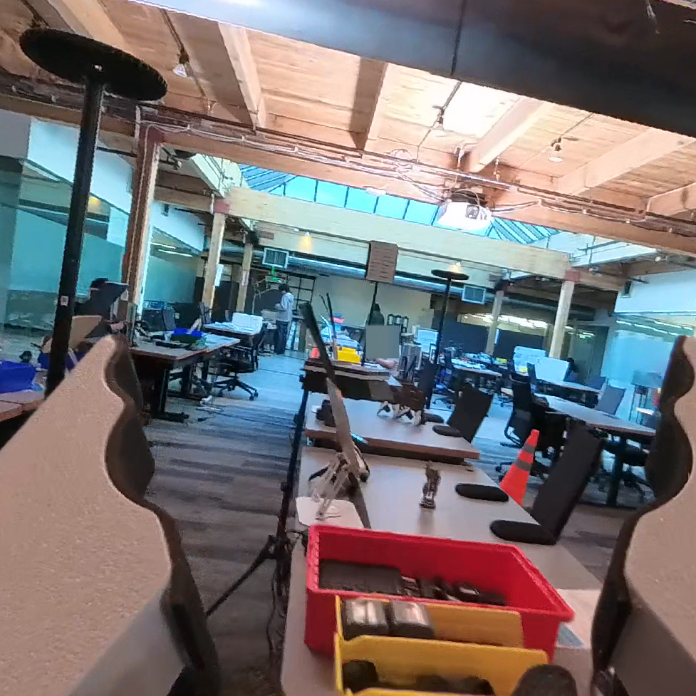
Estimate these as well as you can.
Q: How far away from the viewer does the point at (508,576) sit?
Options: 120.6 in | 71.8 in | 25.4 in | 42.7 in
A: 42.7 in
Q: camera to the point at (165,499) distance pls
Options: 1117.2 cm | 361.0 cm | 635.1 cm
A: 361.0 cm
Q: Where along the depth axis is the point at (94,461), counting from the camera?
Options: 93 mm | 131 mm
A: 93 mm
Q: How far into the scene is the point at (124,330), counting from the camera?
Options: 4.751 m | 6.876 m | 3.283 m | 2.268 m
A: 4.751 m
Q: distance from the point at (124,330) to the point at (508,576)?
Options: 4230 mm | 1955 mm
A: 4230 mm
